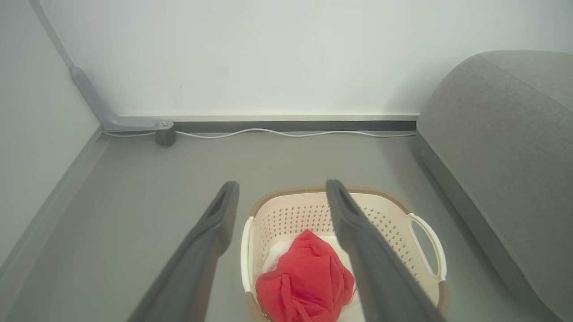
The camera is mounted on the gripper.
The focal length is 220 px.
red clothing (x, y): x=309, y=281
